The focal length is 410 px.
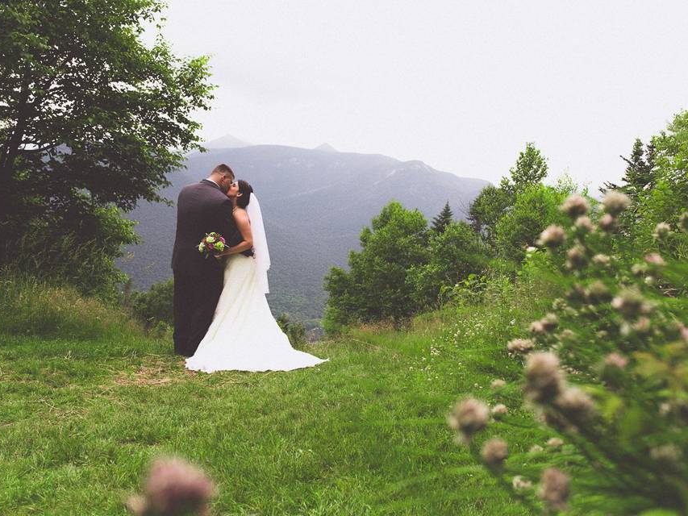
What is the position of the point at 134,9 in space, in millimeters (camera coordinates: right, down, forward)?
(-6584, -7823, 12928)

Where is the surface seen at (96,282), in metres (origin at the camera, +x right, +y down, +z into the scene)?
(-6.44, 0.64, 10.73)

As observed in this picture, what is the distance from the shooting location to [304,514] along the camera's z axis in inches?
85.2

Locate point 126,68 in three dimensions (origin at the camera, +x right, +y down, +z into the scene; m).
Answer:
(-6.86, -5.99, 12.97)

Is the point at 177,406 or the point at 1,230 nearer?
the point at 177,406

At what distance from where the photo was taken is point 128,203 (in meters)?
14.1

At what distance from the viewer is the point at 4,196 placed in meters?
11.9

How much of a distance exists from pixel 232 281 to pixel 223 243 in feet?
2.93

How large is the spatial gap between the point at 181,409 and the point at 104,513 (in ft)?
5.88

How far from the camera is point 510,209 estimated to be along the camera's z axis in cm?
3082

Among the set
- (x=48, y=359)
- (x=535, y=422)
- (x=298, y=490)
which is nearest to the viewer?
(x=535, y=422)

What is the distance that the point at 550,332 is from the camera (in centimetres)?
99

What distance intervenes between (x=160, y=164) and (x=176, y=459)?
49.6ft

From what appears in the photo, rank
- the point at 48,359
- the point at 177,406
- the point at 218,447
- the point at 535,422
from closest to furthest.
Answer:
1. the point at 535,422
2. the point at 218,447
3. the point at 177,406
4. the point at 48,359

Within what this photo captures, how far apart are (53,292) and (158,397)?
14.8 feet

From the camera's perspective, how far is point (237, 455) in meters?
2.76

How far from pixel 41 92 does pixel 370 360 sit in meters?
11.2

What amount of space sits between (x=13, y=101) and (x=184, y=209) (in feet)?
29.0

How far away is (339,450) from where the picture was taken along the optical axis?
285 centimetres

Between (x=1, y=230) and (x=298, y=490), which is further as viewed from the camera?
(x=1, y=230)

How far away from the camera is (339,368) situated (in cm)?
585

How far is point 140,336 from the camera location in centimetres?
782

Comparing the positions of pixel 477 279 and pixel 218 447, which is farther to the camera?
pixel 477 279
